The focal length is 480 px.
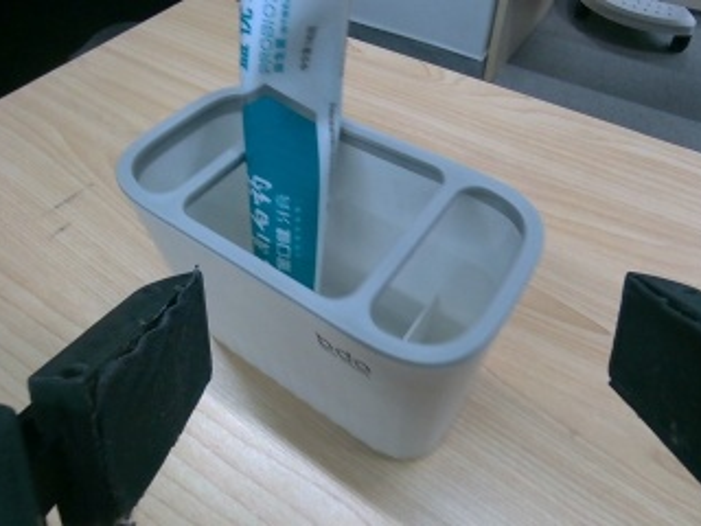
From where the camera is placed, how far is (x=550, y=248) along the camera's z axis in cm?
29.0

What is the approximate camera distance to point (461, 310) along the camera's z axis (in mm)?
207

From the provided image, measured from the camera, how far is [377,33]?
4.809ft

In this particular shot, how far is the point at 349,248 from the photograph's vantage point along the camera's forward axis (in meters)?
0.234

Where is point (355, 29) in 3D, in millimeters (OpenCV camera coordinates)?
(19, -732, 1487)

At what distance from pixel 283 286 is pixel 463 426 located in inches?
5.22

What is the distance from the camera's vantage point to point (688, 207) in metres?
0.306

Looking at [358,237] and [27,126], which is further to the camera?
[27,126]

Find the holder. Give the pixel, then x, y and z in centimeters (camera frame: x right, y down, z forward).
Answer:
[345,367], at (-0.2, 3.4, 15.7)

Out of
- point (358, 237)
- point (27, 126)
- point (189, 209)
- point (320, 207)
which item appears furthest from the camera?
point (27, 126)

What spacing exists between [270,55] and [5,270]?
0.243 metres

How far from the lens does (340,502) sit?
20.9 centimetres

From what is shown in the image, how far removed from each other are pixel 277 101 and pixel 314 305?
74 millimetres

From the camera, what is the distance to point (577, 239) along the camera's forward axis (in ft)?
0.962

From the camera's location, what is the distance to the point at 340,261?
0.245 metres

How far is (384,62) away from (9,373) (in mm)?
357

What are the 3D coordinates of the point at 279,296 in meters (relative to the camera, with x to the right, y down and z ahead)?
(-0.021, 0.010, 0.145)

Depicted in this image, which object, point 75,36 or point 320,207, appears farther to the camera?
point 75,36
